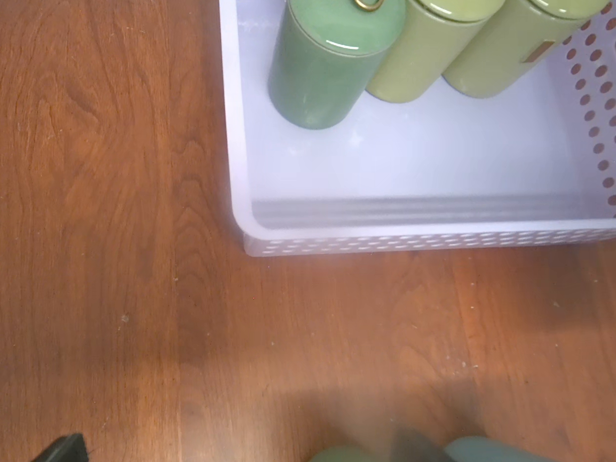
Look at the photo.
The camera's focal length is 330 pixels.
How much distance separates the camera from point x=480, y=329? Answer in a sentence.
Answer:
From the look of it, point x=480, y=329 is 299 mm from the camera.
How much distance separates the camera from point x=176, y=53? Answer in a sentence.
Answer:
From the look of it, point x=176, y=53 is 288 mm from the camera.
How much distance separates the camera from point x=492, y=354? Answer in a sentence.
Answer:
From the look of it, point x=492, y=354 is 296 mm from the camera.
